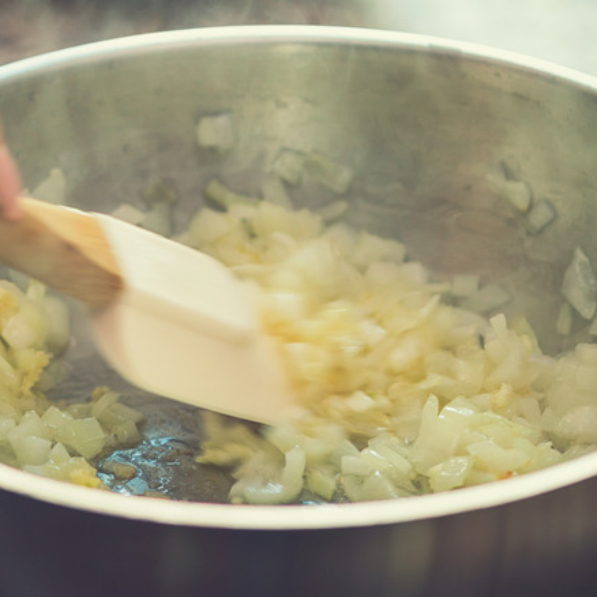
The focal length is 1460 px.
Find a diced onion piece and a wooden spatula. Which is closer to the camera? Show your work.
Diced onion piece: at (581, 285), depth ≈ 43.8 cm
Wooden spatula: at (142, 304), depth ≈ 36.6 cm
Depths: 36.6 < 43.8
Closer: wooden spatula
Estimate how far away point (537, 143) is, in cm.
43.9
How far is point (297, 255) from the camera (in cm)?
46.3
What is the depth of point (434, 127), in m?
0.456
